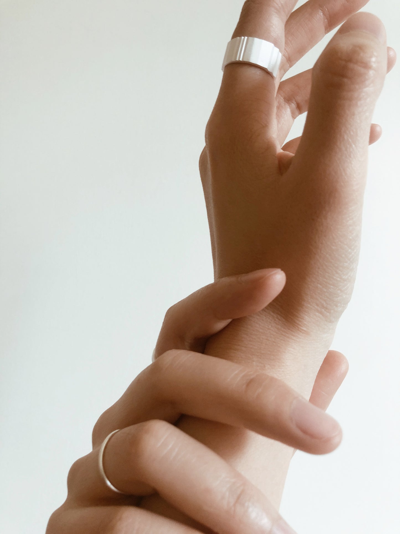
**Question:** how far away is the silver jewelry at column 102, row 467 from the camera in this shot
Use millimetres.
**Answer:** 206 mm

